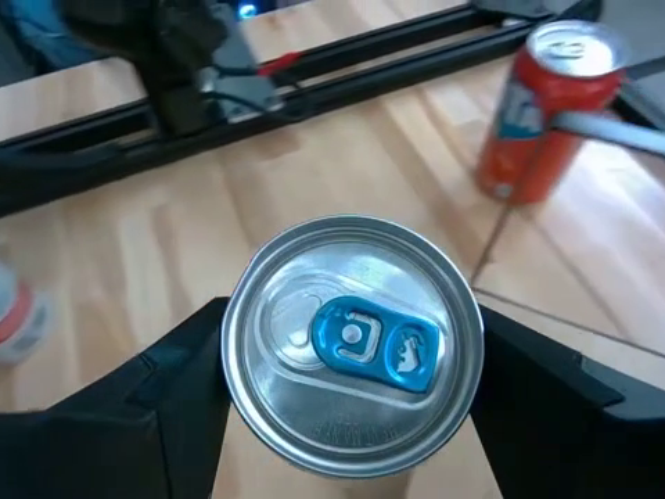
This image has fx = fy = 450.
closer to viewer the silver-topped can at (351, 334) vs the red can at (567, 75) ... silver-topped can
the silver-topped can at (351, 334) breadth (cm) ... 5.0
